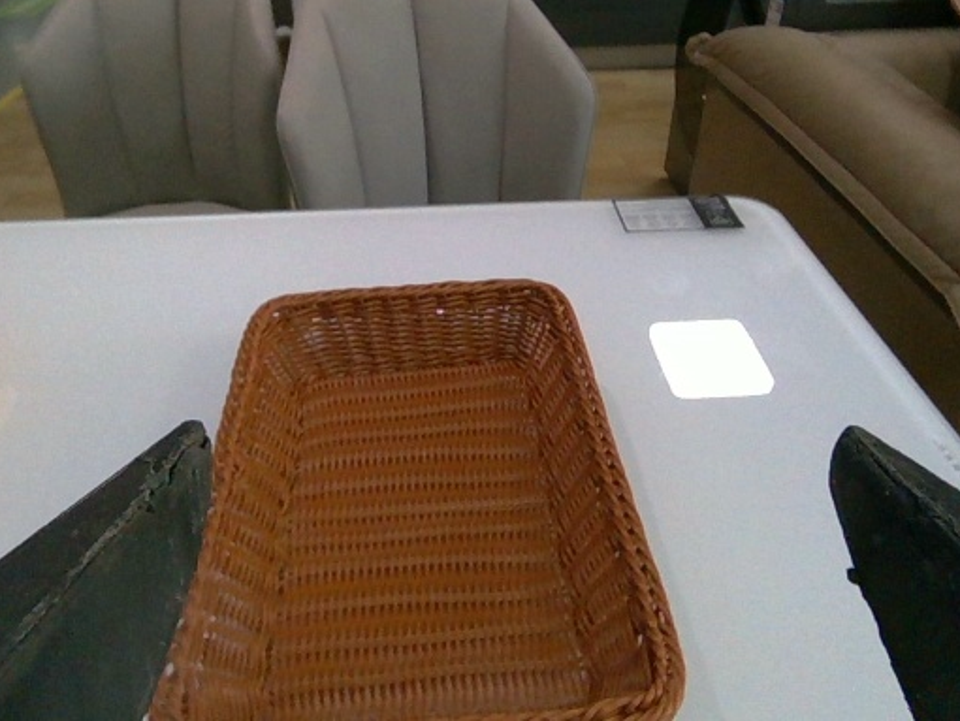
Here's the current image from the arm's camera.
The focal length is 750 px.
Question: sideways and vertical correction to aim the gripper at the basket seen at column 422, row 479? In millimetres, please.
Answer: 34mm left, then 304mm down

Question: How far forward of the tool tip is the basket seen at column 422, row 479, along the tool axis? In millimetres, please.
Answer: 297mm

